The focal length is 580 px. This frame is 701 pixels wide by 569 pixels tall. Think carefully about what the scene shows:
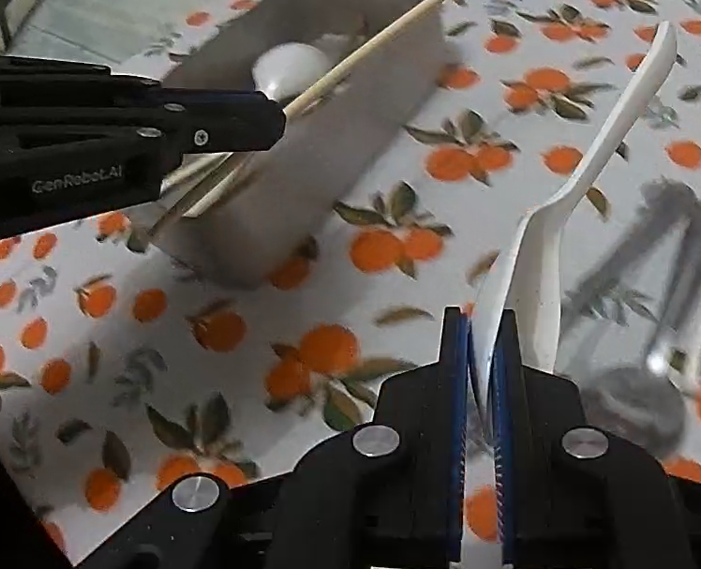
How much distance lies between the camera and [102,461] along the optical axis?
0.244m

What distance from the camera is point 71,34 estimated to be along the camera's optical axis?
55.1 cm

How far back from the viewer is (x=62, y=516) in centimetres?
23.2

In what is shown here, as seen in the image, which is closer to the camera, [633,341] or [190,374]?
[633,341]

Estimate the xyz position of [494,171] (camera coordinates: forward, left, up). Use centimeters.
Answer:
(28.5, -7.3, 5.8)

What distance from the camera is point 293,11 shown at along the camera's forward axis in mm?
370

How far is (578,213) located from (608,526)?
8.55 inches

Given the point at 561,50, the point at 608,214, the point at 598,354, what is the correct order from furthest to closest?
the point at 561,50, the point at 608,214, the point at 598,354

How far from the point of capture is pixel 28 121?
0.132m

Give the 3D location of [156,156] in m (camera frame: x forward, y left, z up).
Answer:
(0.141, 0.051, 0.031)

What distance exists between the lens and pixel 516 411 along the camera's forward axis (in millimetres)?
91

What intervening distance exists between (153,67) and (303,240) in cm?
25.7

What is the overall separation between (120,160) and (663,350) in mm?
205

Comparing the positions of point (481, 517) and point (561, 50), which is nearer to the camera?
point (481, 517)

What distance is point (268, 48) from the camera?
36.9cm

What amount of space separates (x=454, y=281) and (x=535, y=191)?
0.064 m

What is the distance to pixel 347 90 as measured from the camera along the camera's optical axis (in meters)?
0.267

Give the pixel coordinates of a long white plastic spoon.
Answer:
(603,136)
